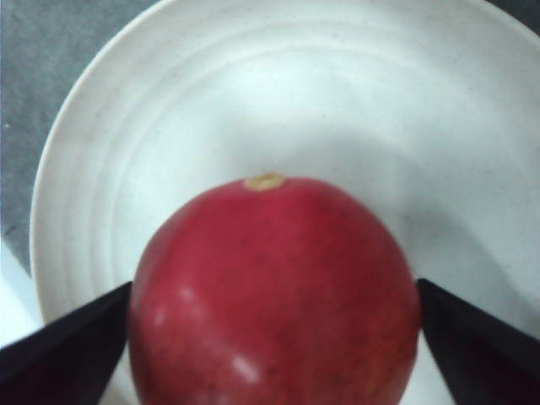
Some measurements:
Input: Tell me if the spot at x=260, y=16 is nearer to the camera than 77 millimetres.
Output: nope
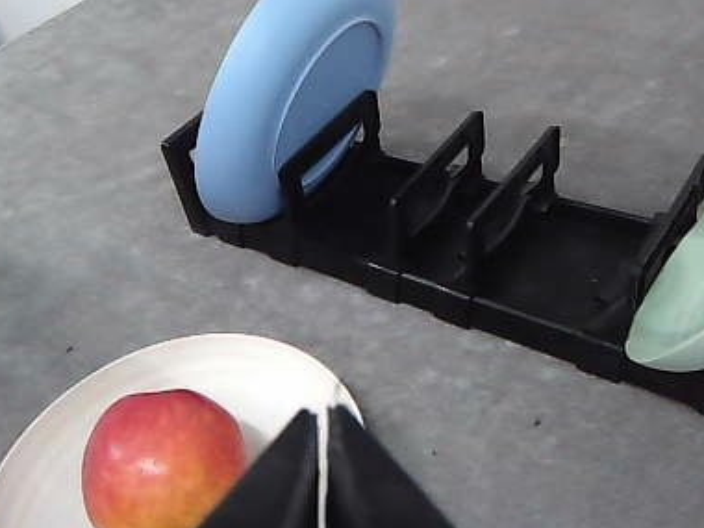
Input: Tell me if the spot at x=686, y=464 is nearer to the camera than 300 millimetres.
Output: nope
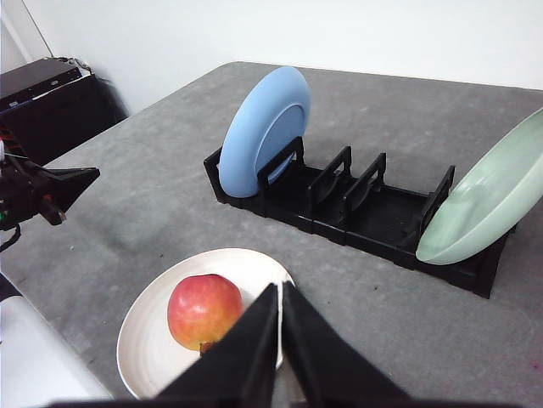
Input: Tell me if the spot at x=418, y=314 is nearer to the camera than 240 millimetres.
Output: nope
